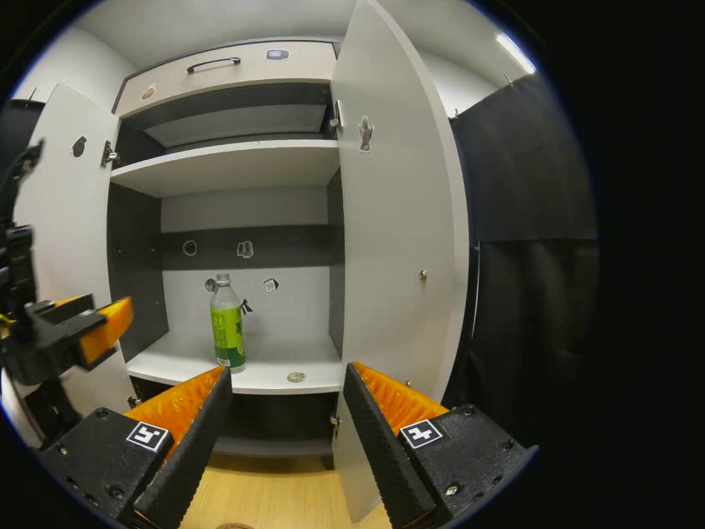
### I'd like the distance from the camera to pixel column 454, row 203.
0.156 m

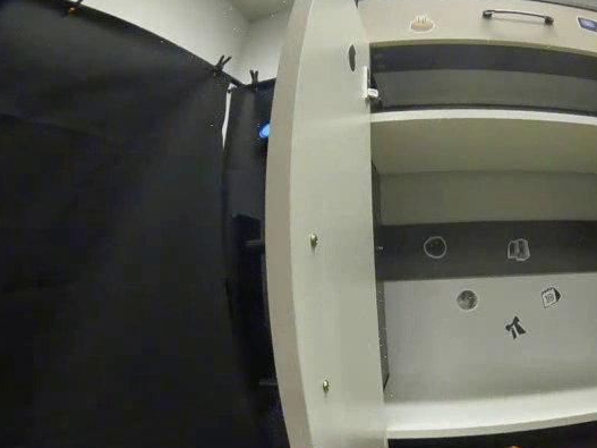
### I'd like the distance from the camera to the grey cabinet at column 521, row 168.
0.599 m

